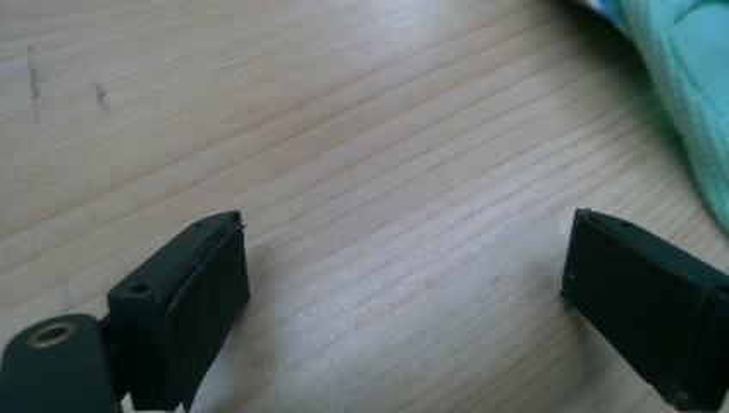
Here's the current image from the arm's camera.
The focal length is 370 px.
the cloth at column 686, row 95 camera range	11.5 cm
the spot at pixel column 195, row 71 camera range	14.0 cm
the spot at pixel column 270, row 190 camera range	11.7 cm
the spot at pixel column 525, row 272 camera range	10.5 cm
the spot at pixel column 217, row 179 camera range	11.9 cm
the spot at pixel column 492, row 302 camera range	10.1 cm
